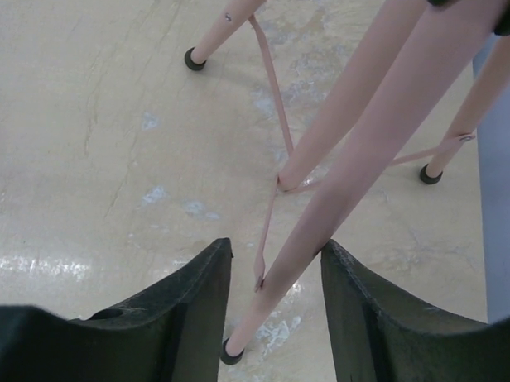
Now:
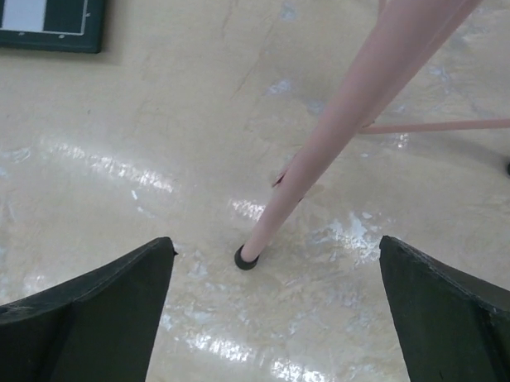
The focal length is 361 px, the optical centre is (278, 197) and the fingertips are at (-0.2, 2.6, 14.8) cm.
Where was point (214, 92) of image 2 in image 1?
[86, 212]
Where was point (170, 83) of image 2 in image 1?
[35, 212]
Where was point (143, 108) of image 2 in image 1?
[7, 244]
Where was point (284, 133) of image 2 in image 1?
[167, 240]
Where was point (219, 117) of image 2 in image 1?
[96, 237]
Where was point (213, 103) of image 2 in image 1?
[86, 224]
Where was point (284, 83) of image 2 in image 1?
[158, 190]
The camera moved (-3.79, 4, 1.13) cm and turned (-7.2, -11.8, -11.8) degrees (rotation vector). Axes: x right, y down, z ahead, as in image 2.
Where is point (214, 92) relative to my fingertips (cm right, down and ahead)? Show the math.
Match in image 1: (86, 212)
Lens distortion: small
Corrected for the turn = (86, 212) rotated by (7.2, 11.8, 11.8) degrees = (177, 138)
Disparity in y = 138 − 92 = 46 px
Pixels from centre = 138 − 197 = -59 px
Depth = (focal length × move down − pixels from centre × move ahead) / disparity = (361 × 4 − (-59) × 1.13) / 46 = (1444 − (-66.67)) / 46 = 1510.67 / 46 = 32.8 cm
Right of the camera = (x − centre x) × depth / focal length = (214 − 278) × 32.8 / 361 = -5.8 cm
Down from the camera = (y − centre y) × depth / focal length = (92 − 197) × 32.8 / 361 = -9.5 cm
Offset = (right, down, depth) − fingertips = (-5.8, -9.5, 32.8) − (-0.2, 2.6, 14.8) = (-5.6, -12.1, 18.0) cm
Would the fingertips close on that exact spot? no
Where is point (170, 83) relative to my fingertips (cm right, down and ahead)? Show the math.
Match in image 1: (35, 212)
Lens distortion: small
Corrected for the turn = (35, 212) rotated by (7.2, 11.8, 11.8) degrees = (135, 129)
Disparity in y = 129 − 83 = 46 px
Pixels from centre = 129 − 197 = -68 px
Depth = (focal length × move down − pixels from centre × move ahead) / disparity = (361 × 4 − (-68) × 1.13) / 46 = (1444 − (-76.84)) / 46 = 1520.84 / 46 = 33.1 cm
Right of the camera = (x − centre x) × depth / focal length = (170 − 278) × 33.1 / 361 = -9.9 cm
Down from the camera = (y − centre y) × depth / focal length = (83 − 197) × 33.1 / 361 = -10.5 cm
Offset = (right, down, depth) − fingertips = (-9.9, -10.5, 33.1) − (-0.2, 2.6, 14.8) = (-9.7, -13.1, 18.3) cm
Would the fingertips close on that exact spot? no
